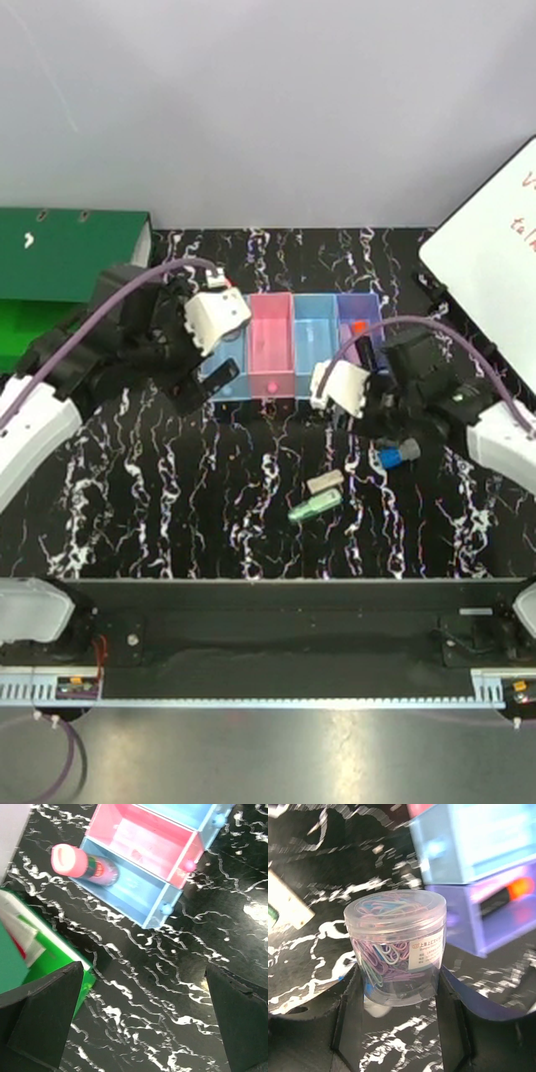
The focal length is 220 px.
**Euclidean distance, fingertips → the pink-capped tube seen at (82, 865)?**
22.7cm

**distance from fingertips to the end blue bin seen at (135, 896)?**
27.0cm

